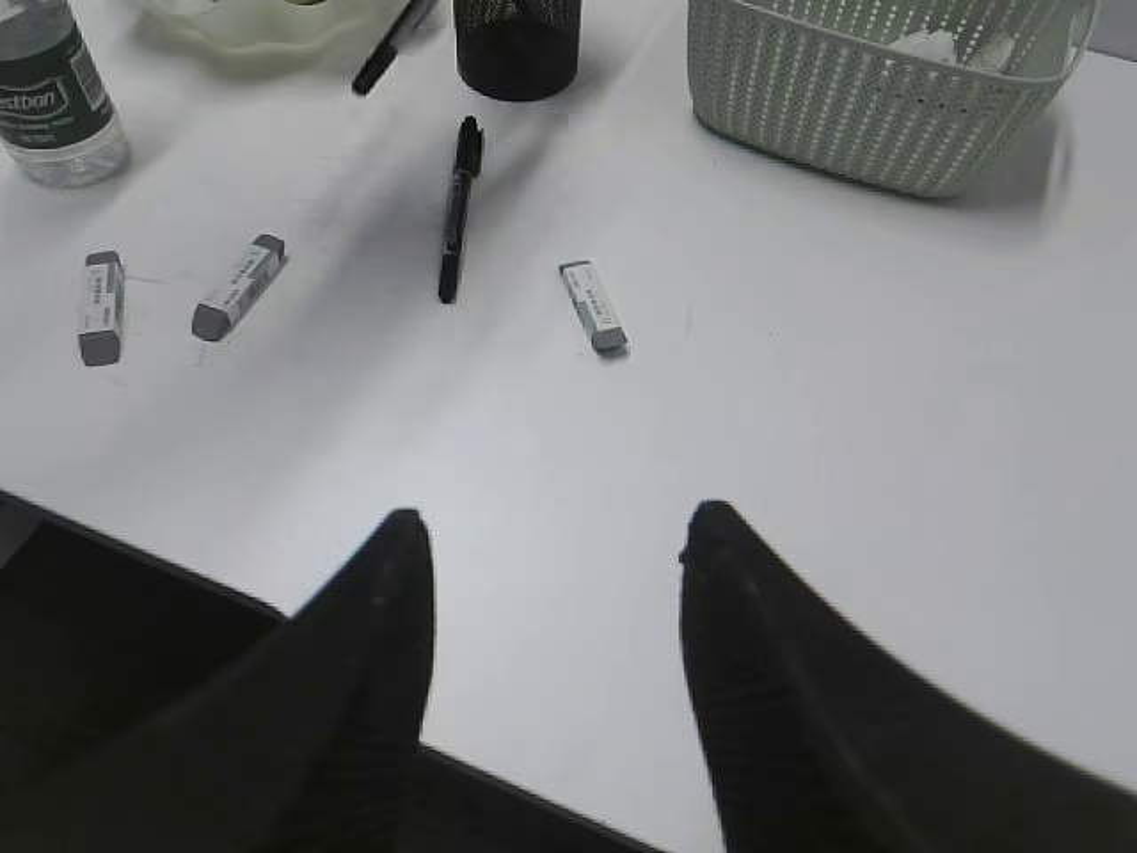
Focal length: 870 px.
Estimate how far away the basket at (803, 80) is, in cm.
42.9
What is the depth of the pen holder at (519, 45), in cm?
50.3
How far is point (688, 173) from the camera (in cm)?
48.4
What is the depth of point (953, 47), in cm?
51.9
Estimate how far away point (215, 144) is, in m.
0.474
